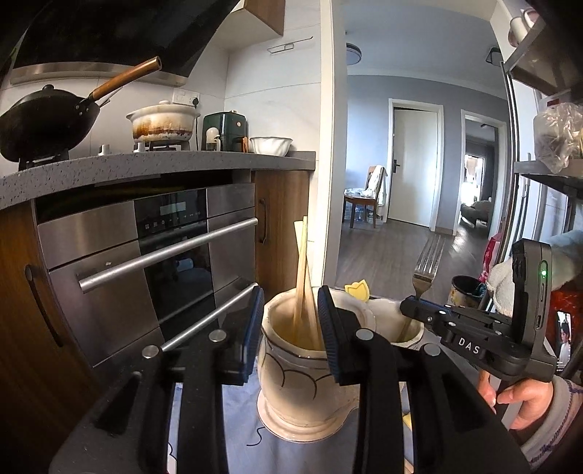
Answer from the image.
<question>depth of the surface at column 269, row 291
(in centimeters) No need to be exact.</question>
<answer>89 cm</answer>
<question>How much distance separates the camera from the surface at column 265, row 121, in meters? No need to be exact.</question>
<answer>1.08 m</answer>
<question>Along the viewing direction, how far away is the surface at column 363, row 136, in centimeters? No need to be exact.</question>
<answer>330 cm</answer>
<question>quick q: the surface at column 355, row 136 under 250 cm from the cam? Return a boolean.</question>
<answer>False</answer>
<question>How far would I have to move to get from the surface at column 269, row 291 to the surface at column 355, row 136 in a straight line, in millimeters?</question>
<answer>3337 mm</answer>
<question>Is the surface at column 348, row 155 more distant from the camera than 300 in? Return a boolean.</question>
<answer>False</answer>
